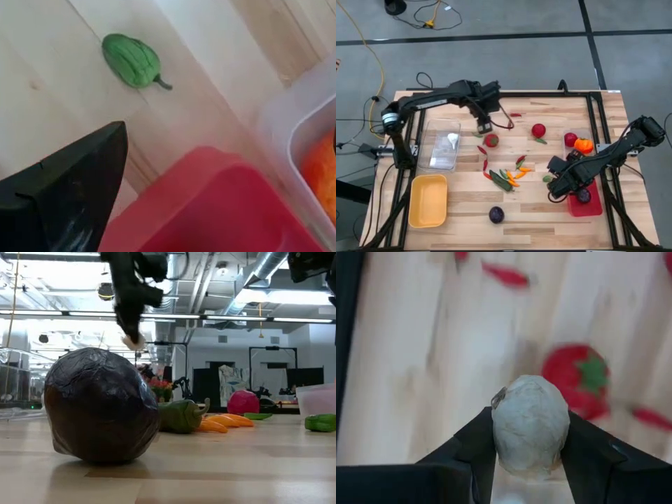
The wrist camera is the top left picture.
Prompt: What forward distance along the gripper's pointing direction separates the fingertips from the red bin at (218,206)? Tell me briefly.
Response: Something like 0.087 metres.

Prompt: What's the sideways correction so the jaws line up with the small green vegetable at (134,60)? Tell me briefly.
Response: Approximately 0.052 metres left.

Prompt: Along the approach direction, how far is the small green vegetable at (134,60) past the fingertips? Tell me briefly.
Response: Approximately 0.087 metres.

Prompt: Does the hand have to go higher or lower in its camera image to point at the red bin at (218,206)? Tell me briefly.
Response: In the picture, down.

